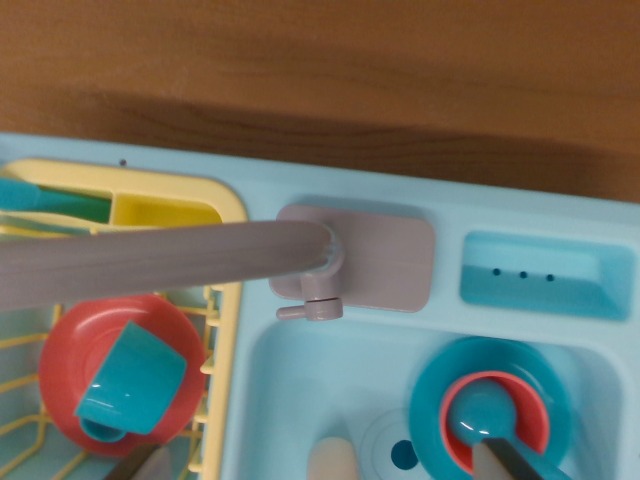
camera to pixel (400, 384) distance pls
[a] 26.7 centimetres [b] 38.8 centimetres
b
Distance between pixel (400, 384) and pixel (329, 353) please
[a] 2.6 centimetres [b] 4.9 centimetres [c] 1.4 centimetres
b
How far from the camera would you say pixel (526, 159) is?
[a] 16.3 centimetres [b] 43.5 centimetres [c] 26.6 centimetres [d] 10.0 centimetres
b
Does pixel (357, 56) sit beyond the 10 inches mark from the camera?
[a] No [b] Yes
b
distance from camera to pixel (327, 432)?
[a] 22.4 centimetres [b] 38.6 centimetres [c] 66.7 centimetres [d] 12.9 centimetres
b
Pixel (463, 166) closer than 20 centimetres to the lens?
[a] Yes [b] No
b
